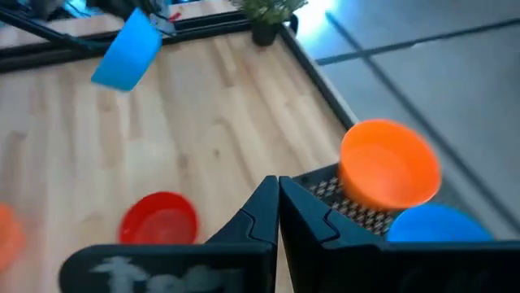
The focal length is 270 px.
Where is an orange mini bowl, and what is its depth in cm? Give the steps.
Location: (391, 176)
Edges: (340, 164), (439, 164)
Span in the image = 439 − 340 = 99 px
True span ≈ 11.8 cm
Depth = focal length × true span ÷ span in the image = 270 × 11.8 ÷ 99 = 32.2 cm
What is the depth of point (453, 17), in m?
2.407
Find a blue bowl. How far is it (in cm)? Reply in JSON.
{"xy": [134, 48], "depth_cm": 32.5}
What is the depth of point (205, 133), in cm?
54.8
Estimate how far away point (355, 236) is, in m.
0.060
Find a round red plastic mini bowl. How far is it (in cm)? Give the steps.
Location: (159, 222)
Edges: (123, 217), (197, 217)
Span in the image = 197 − 123 = 74 px
True span ≈ 11.0 cm
Depth = focal length × true span ÷ span in the image = 270 × 11.0 ÷ 74 = 40.1 cm
